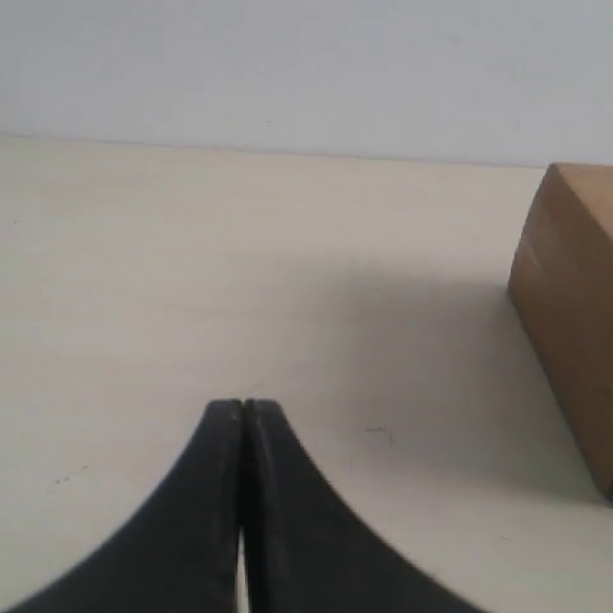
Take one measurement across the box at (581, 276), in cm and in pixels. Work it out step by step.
Physical size: about 17.7 cm
Endpoints: (581, 165), (581, 450)
Size in the image = 450 - 165 = 285 px
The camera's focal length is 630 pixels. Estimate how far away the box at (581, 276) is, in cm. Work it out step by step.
Distance = focal length * physical size / size in the image = 630 * 17.7 / 285 = 39.1 cm
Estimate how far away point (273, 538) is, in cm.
7.3
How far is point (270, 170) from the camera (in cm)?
64.1
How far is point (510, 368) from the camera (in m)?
0.40
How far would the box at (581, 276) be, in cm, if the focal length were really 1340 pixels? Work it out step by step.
Distance = focal length * physical size / size in the image = 1340 * 17.7 / 285 = 83.2 cm
